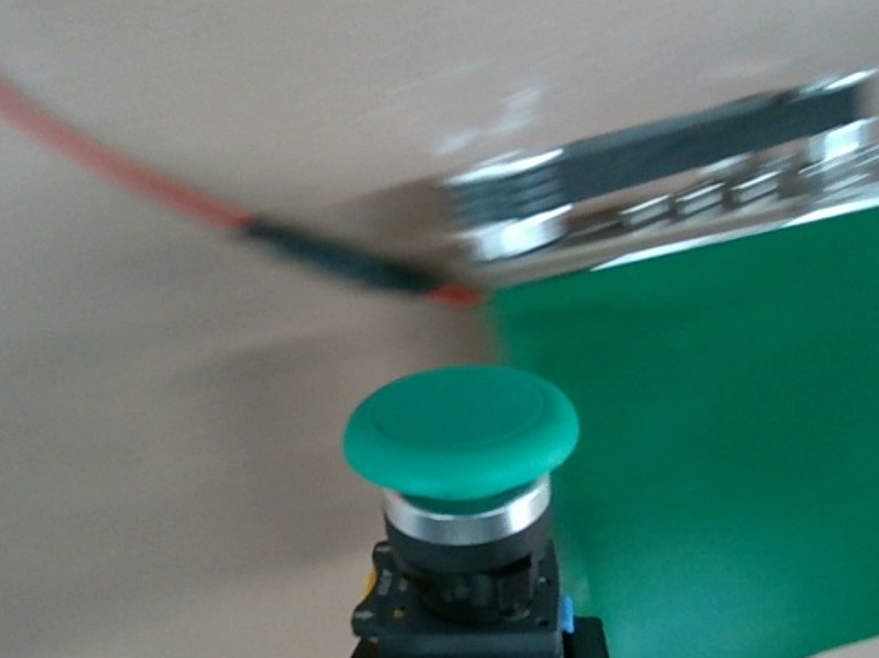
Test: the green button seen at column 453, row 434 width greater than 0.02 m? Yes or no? Yes
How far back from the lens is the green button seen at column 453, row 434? Seen from the camera, the green button seen at column 453, row 434 lies at a depth of 109 mm.
